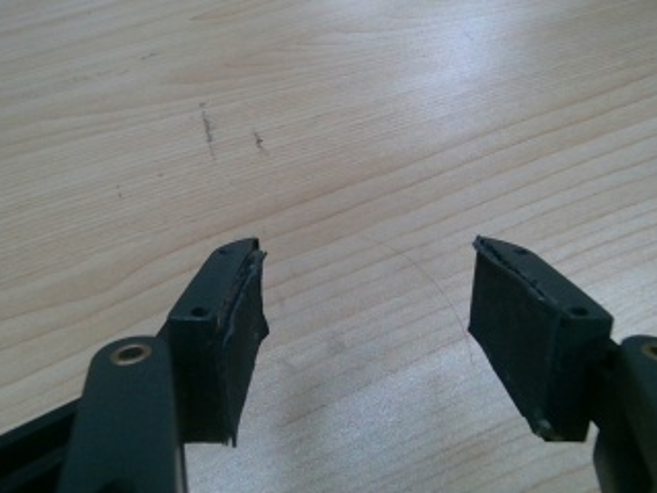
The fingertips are 3.8 centimeters off the table.
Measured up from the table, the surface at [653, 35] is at 0.0 centimeters.
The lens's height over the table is 13.8 centimeters.
